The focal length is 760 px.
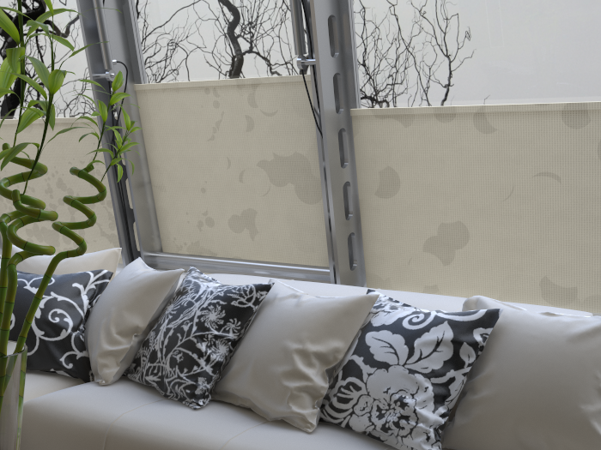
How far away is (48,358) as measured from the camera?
10.2ft

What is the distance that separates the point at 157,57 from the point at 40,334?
2145mm

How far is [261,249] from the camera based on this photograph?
4.67 m

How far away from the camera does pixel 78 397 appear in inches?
112

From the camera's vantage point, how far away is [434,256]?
414cm

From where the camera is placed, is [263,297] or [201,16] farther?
[201,16]

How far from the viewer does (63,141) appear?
517cm

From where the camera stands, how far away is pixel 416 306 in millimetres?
3093

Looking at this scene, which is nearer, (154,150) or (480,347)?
(480,347)

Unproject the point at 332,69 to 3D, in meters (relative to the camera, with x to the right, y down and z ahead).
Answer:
(0.17, -0.81, 3.96)

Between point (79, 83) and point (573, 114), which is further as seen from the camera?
point (79, 83)

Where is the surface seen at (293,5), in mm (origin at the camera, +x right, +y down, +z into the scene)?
(-37, -1103, 3812)

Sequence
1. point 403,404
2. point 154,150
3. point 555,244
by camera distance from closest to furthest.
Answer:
1. point 403,404
2. point 555,244
3. point 154,150

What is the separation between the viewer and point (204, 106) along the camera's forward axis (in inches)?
178

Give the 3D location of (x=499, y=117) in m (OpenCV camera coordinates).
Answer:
(0.96, -0.52, 3.74)

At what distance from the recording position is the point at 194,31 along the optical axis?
4.48m

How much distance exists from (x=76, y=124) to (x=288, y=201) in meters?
1.65

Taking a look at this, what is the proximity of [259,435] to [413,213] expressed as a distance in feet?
6.30

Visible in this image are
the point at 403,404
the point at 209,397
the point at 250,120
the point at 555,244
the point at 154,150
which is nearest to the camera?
the point at 403,404

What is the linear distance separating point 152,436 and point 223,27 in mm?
2605

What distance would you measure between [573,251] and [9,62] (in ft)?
9.81

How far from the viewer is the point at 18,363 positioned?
155cm

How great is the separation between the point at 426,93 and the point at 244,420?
2045mm
